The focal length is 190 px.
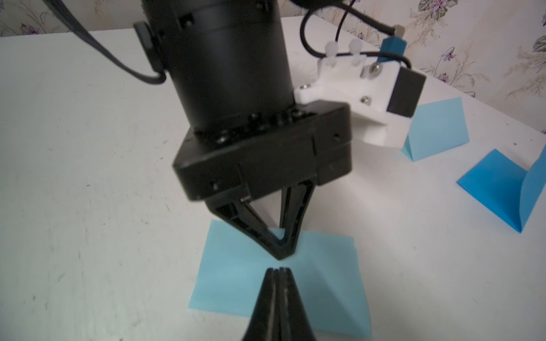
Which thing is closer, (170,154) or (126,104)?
(170,154)

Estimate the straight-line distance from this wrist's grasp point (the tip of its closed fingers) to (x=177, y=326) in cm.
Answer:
7.6

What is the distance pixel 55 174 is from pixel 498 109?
26.48 inches

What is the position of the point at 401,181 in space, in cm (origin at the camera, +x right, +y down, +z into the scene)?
(14.2, 1.3, 21.5)

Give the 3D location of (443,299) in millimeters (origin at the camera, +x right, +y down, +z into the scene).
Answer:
(129, 93, 146)

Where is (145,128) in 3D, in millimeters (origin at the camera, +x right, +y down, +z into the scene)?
(-146, -43, 216)

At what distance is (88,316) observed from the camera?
116 millimetres

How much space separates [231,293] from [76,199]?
0.15 m

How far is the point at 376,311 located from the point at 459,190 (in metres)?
0.17

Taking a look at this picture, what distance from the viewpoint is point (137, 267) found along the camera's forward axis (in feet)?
0.44

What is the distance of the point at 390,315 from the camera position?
0.443 feet

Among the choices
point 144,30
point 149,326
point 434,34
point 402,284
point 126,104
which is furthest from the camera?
point 434,34

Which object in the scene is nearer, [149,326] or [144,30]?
[144,30]

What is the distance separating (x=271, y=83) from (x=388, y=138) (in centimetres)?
8.4

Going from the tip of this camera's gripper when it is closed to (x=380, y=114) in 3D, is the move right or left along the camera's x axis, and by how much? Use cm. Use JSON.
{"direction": "right", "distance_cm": 6.1}

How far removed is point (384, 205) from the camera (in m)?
0.19

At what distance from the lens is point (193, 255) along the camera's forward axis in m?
0.14

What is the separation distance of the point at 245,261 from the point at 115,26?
1.743 feet

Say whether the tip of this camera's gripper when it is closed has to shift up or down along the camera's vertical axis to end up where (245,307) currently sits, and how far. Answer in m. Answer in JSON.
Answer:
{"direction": "down", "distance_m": 0.035}

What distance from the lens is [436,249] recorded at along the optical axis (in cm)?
17.0

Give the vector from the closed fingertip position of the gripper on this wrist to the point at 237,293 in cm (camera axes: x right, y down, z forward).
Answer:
(-2.7, 3.0, 3.7)

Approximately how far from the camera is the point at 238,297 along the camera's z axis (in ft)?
0.43

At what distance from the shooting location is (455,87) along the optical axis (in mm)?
413

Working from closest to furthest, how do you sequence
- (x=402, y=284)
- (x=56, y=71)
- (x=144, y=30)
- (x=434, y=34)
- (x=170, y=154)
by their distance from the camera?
(x=144, y=30) → (x=402, y=284) → (x=170, y=154) → (x=56, y=71) → (x=434, y=34)

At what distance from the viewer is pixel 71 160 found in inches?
7.06

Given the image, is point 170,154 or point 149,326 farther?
point 170,154
